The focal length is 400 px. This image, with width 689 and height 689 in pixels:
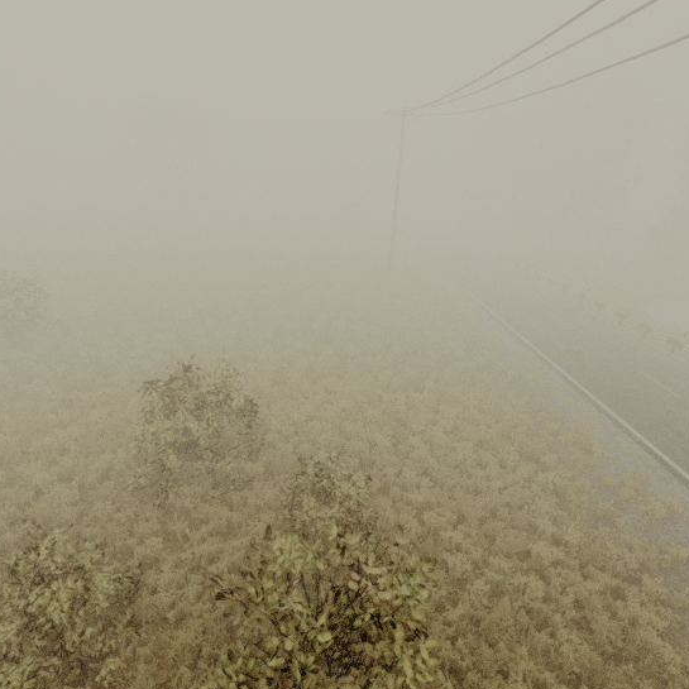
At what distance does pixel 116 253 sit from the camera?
105ft

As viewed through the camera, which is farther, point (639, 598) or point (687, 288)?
point (687, 288)

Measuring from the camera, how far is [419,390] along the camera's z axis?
16263 mm

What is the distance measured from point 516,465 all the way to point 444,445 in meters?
2.18

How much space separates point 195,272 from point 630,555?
2769 cm

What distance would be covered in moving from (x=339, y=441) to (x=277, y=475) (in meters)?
2.30

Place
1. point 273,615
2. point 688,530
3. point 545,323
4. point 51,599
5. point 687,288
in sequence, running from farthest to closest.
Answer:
point 687,288, point 545,323, point 688,530, point 51,599, point 273,615

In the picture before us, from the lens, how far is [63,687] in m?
6.36

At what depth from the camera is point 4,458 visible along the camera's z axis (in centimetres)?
1079

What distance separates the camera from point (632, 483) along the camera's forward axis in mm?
11239

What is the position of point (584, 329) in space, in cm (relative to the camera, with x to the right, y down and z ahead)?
(1377, -90, 2295)

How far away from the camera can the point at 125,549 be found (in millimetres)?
9018

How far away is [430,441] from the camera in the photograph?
1296cm

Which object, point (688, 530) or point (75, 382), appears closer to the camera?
point (688, 530)

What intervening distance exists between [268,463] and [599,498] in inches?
359

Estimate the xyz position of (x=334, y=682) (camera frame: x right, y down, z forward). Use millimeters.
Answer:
(-107, 3700, 4577)

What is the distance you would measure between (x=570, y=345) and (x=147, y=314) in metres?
21.7

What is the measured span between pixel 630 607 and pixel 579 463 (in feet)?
14.6

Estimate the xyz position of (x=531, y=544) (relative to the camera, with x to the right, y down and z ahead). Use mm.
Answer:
(4163, 4421, 9080)

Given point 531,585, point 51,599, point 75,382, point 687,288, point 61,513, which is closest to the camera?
point 51,599

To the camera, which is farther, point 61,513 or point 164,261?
point 164,261

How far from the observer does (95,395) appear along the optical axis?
1354cm

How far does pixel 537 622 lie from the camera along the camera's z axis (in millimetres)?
8097
